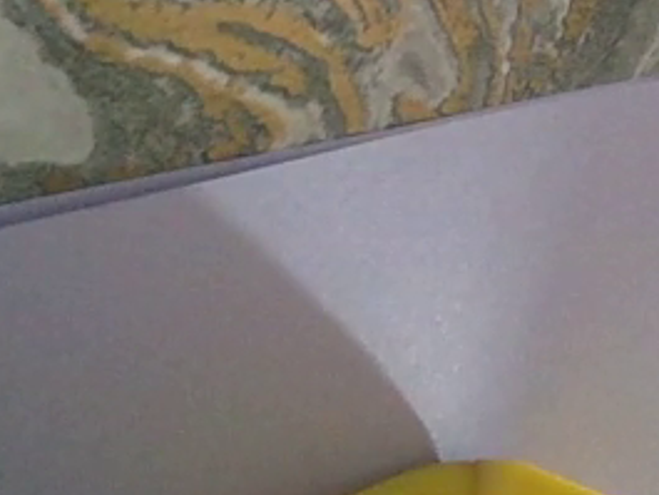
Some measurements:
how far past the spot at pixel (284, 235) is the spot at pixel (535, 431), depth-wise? 2.2 cm
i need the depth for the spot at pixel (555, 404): 9.5 cm
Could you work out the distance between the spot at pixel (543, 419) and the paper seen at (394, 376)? 2.0 cm
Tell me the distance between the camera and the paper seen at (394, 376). 8.3 cm
